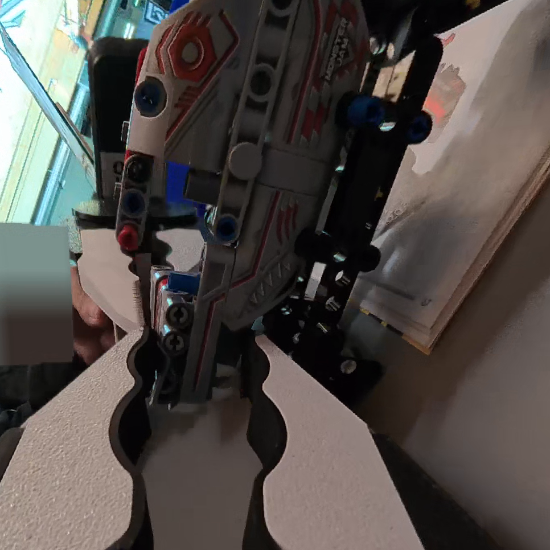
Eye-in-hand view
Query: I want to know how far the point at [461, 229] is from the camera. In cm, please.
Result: 15.1 centimetres, roughly.
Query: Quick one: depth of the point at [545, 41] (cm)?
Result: I'd estimate 16.0 centimetres.
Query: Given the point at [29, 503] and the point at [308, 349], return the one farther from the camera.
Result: The point at [308, 349] lies farther out.
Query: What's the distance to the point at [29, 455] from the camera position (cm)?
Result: Looks like 7.4 centimetres.
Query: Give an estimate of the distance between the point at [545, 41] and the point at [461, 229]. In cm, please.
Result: That's roughly 5.4 centimetres.
